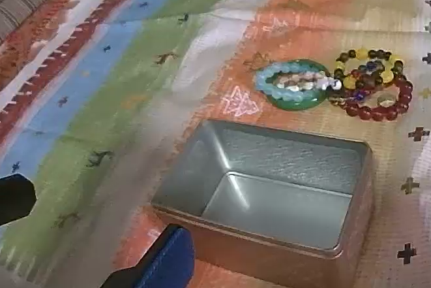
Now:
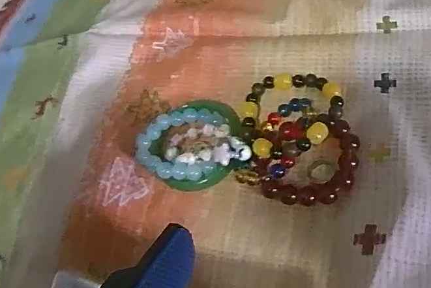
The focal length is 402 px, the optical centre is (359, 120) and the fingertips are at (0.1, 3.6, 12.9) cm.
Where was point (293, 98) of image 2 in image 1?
[369, 62]
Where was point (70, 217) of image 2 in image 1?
[192, 120]
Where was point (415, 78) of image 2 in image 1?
out of view
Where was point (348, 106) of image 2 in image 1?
[406, 68]
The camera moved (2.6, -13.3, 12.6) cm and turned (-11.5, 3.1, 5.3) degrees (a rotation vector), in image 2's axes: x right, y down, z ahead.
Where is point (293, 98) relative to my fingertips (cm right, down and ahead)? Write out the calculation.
In image 1: (369, 62)
Lens distortion: small
Corrected for the turn = (369, 62) rotated by (11.5, -3.1, -5.3) degrees = (338, -24)
Disparity in y = -24 - 98 = -122 px
Pixels from centre = -24 - 120 = -144 px
Depth = (focal length × move down - pixels from centre × move ahead) / disparity = (402 × (-13.3) - (-144) × 12.6) / (-122) = (-5346.6 - (-1814.4)) / (-122) = -3532.2 / (-122) = 29.0 cm
Right of the camera = (x - centre x) × depth / focal length = (293 - 359) × 29.0 / 402 = -4.8 cm
Down from the camera = (y - centre y) × depth / focal length = (98 - 120) × 29.0 / 402 = -1.6 cm
From the fingertips = (right, down, depth) - fingertips = (-4.8, -1.6, 29.0) - (0.1, 3.6, 12.9) = (-4.9, -5.2, 16.1) cm
Between the fingers? no
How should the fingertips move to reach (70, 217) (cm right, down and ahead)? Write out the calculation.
In image 1: (192, 120)
Lens distortion: too large to triangulate
Depth by eye ≈ 24.4 cm
Right of the camera ≈ -22.3 cm
Down from the camera ≈ 7.4 cm
From the fingertips = (right, down, depth) - fingertips = (-22.3, 7.4, 24.4) - (0.1, 3.6, 12.9) = (-22.4, 3.8, 11.5) cm
Between the fingers? no
